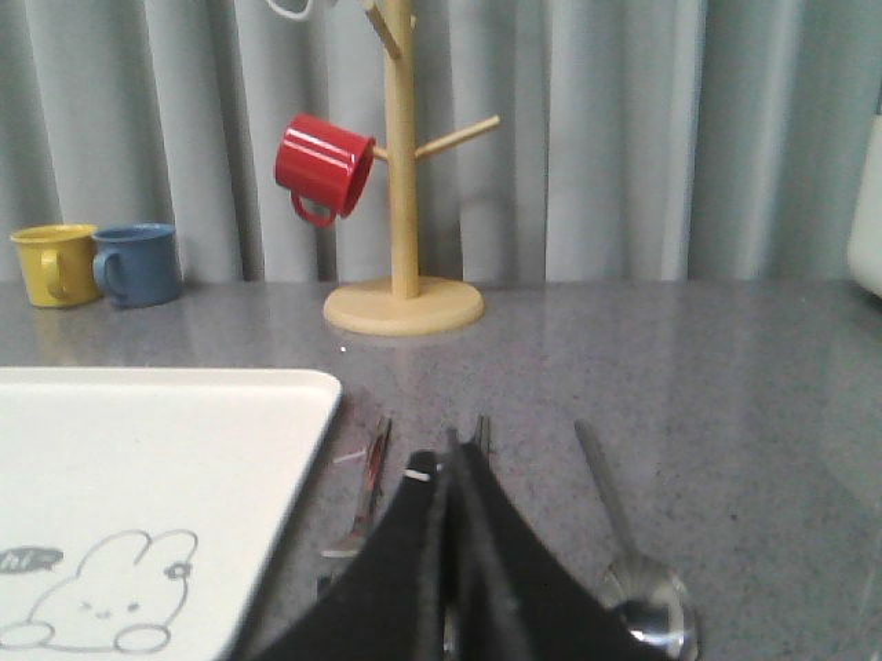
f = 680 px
from the fingertips, is the tray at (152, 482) under 10 centimetres away

No

Do the fingers need to come up or go down in the wrist cam's view to aim at the spoon at (641, 588)?

Down

How far is the fork at (372, 475) laterally from where the fingertips are? No need to be exact. Say it as you would aloud.

Left by four centimetres

From this vantage point, how far off is the spoon at (641, 588)? No need to be exact. Say it as you would aloud.

Twenty-eight centimetres

